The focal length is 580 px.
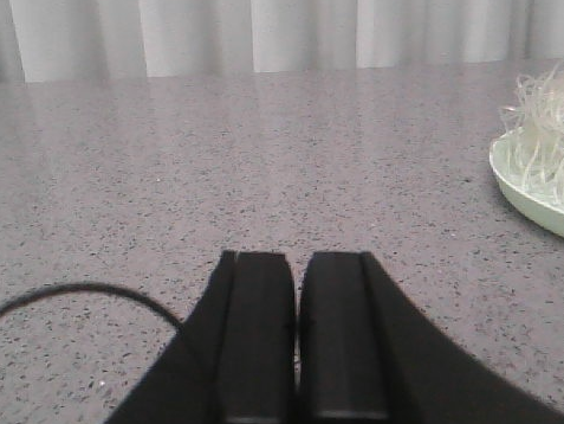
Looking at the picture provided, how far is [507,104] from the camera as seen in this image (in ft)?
1.73

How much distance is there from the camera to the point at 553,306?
26.2cm

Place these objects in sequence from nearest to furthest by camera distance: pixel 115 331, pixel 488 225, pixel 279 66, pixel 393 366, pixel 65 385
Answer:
pixel 393 366
pixel 65 385
pixel 115 331
pixel 488 225
pixel 279 66

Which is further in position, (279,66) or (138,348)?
(279,66)

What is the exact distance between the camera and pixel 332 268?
111mm

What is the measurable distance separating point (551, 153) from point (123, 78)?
55.0 centimetres

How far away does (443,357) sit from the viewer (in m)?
0.08

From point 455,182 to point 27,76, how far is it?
569mm

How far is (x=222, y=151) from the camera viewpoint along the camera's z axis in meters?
0.47

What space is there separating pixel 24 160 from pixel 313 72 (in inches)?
13.71

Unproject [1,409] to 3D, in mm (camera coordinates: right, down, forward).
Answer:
(-106, 74, 232)

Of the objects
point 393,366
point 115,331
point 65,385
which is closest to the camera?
point 393,366

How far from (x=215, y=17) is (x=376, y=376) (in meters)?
0.69

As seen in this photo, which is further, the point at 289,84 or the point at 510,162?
the point at 289,84

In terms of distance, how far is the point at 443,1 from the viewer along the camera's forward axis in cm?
67.8

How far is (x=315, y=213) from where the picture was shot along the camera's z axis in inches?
13.99

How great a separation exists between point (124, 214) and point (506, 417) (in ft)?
1.09

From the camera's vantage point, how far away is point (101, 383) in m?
0.24

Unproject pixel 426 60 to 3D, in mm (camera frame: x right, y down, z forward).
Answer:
(180, -188, 707)

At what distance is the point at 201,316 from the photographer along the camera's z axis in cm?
9.4

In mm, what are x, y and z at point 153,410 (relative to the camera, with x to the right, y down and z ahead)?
(-15, 23, 72)

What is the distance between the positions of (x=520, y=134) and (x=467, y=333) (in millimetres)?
175

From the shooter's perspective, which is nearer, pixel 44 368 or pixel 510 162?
pixel 44 368
